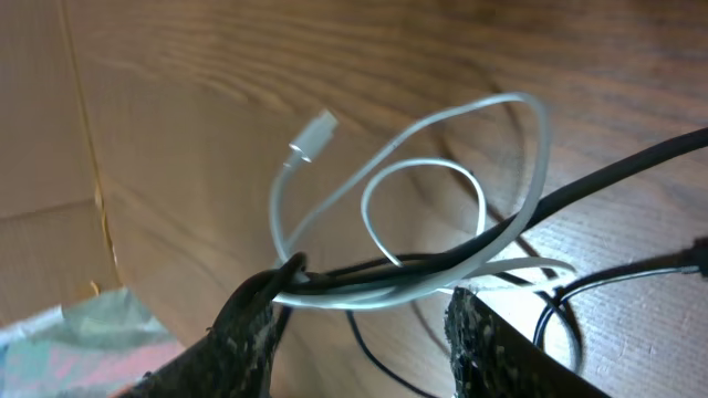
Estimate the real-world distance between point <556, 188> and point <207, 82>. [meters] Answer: Roughly 0.325 m in a straight line.
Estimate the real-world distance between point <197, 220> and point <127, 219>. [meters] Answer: Roughly 0.251 m in a straight line.
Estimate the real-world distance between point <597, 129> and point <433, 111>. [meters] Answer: Roughly 0.086 m in a straight line.
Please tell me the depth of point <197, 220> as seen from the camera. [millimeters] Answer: Approximately 453 mm.
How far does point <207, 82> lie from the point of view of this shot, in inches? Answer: That's 14.2 in.
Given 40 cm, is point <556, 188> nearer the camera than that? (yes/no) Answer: yes
